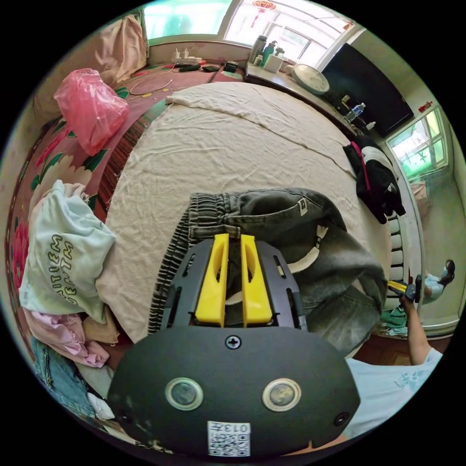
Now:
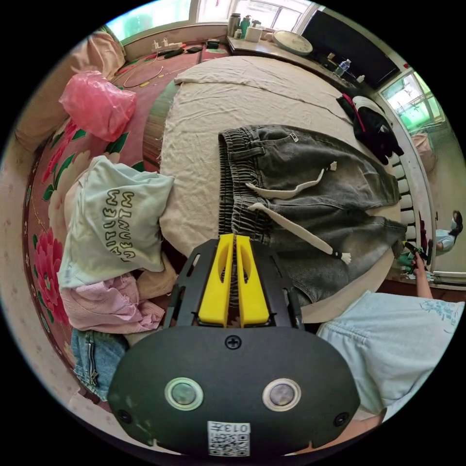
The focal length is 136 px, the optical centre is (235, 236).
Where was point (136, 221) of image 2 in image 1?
[75, 275]
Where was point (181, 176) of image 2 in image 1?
[125, 234]
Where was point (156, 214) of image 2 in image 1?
[92, 276]
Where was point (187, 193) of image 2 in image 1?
[127, 258]
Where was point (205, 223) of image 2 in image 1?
[141, 300]
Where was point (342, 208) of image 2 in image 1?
[322, 300]
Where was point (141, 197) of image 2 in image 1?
[79, 253]
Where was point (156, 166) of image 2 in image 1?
[104, 211]
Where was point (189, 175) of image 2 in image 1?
[133, 235]
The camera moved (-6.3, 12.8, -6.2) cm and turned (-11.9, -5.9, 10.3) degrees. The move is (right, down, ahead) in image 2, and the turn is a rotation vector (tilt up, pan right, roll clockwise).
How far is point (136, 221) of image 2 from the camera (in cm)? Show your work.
Same point in image 1: (75, 275)
Lens distortion: too large to triangulate
Depth by eye ≈ 24.9 cm
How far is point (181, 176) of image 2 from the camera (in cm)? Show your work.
Same point in image 1: (125, 234)
Lens distortion: too large to triangulate
Depth by eye ≈ 29.2 cm
